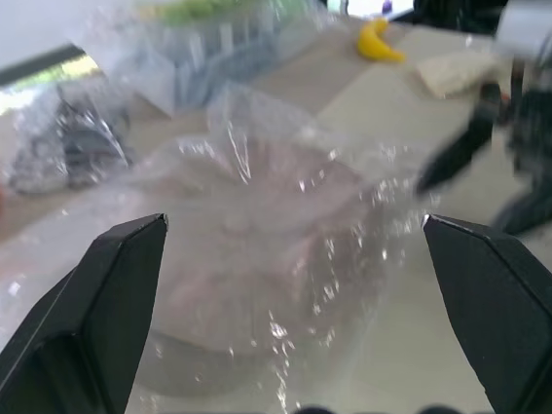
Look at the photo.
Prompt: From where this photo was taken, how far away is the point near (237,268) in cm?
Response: 30.3cm

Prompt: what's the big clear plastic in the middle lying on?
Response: the light-coloured table top

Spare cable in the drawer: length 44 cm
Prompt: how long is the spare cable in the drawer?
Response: The spare cable is 44 cm long.

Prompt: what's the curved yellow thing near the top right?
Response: It looks like a banana.

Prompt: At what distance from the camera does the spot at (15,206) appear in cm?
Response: 35.4cm

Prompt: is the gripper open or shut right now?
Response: open

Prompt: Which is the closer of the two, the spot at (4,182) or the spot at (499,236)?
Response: the spot at (499,236)

